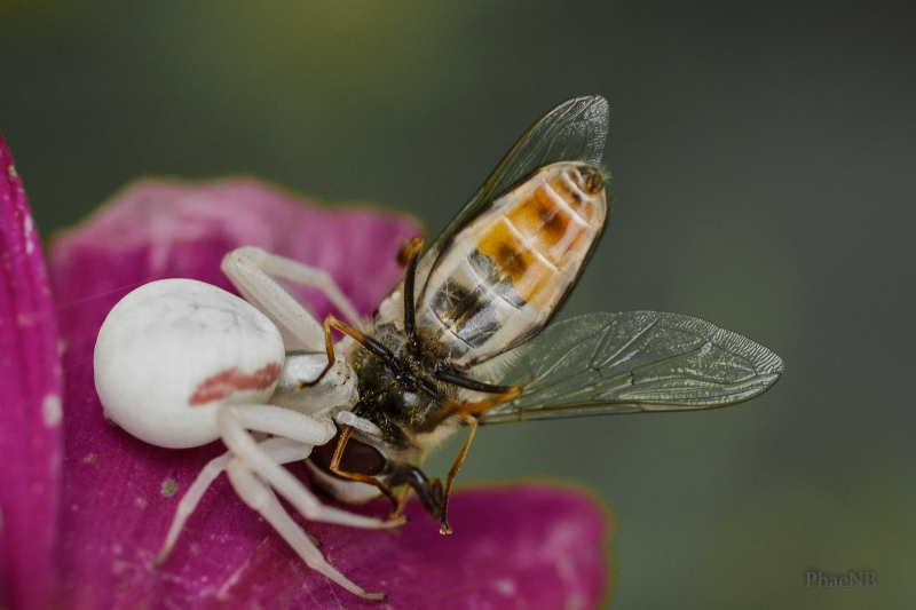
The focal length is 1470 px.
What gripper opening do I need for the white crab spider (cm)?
0.8 cm
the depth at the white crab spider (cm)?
4.7 cm
